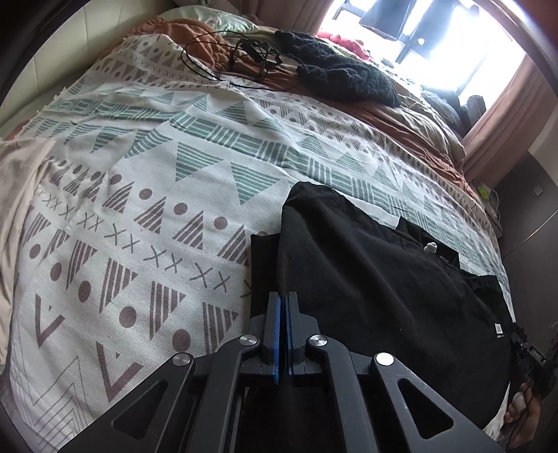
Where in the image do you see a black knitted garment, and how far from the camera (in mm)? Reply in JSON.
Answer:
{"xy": [349, 73], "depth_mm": 510}

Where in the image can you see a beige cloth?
(17, 181)

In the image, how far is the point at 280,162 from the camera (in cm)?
30.2

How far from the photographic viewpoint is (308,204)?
0.717ft

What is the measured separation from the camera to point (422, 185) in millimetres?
480

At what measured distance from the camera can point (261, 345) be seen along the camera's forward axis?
3.13 inches

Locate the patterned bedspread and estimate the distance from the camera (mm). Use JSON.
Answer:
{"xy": [157, 174], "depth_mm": 208}

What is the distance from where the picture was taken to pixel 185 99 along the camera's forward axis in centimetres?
31.5

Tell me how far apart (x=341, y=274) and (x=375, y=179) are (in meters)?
0.273

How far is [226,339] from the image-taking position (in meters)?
0.147

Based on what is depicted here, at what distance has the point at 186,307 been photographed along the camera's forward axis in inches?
5.85

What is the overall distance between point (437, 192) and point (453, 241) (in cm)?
18.9

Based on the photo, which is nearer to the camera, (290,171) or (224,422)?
(224,422)

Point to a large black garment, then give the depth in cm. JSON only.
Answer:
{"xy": [377, 279], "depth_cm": 18.1}

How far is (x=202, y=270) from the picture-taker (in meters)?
0.173

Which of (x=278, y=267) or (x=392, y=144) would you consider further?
(x=392, y=144)

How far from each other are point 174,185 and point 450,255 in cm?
44.3

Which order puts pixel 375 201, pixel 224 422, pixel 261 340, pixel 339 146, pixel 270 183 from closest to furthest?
pixel 224 422
pixel 261 340
pixel 270 183
pixel 375 201
pixel 339 146

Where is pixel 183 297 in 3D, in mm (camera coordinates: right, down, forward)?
(-76, 43, 153)

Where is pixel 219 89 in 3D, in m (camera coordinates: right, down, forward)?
(-0.124, -0.313, 0.345)

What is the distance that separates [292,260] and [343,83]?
1.979 ft
